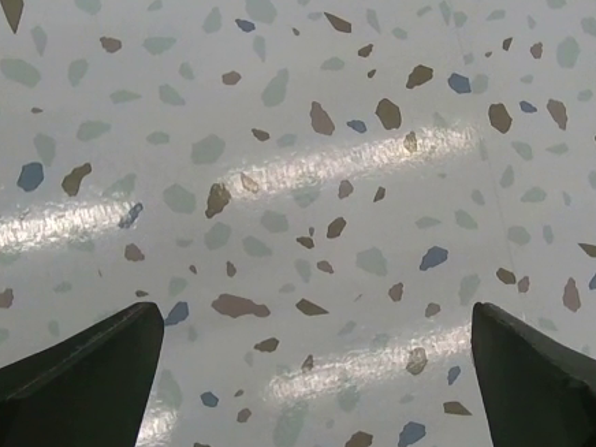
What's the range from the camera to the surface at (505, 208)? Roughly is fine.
Its depth is about 32 cm.

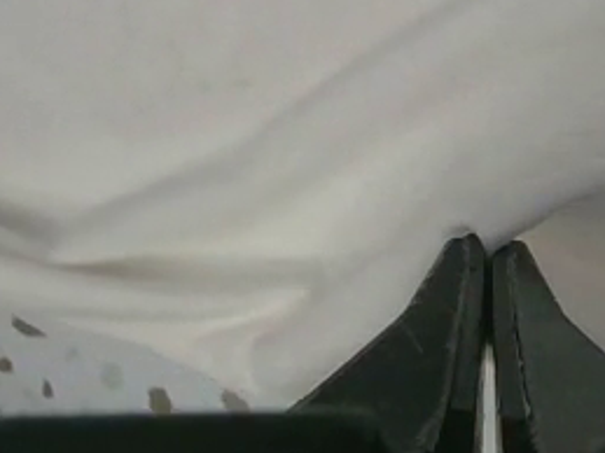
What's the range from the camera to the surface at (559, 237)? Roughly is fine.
Its depth is about 25 cm.

